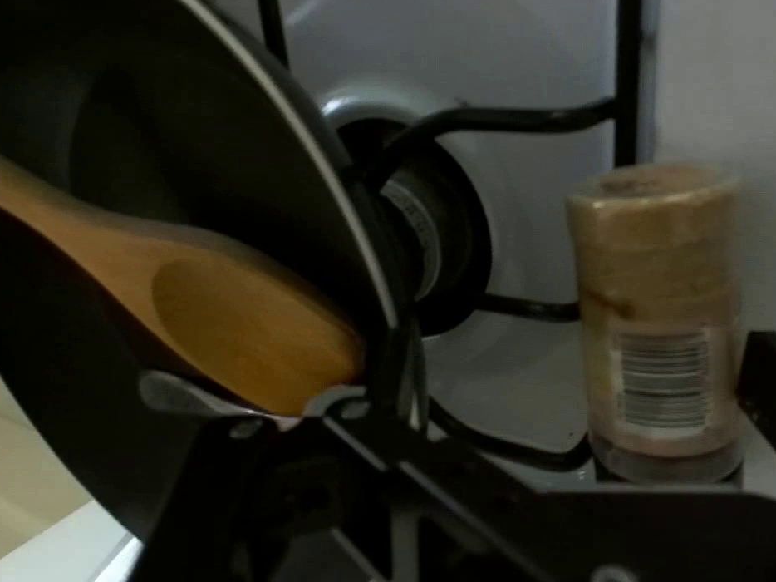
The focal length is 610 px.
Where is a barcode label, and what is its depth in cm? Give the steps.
Location: (665, 381)
Edge pixels: (620, 379), (709, 379)
Span in the image = 709 - 620 = 89 px
Actual span ≈ 2.3 cm
Distance = focal length · actual span / span in the image = 610 · 2.3 / 89 = 15.8 cm
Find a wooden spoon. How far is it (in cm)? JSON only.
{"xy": [254, 323], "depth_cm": 21.2}
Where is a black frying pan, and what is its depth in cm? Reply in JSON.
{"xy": [130, 141], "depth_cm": 24.1}
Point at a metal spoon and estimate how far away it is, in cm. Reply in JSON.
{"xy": [179, 395], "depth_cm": 28.5}
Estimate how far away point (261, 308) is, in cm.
20.8
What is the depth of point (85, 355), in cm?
29.2
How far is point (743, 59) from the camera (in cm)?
17.1
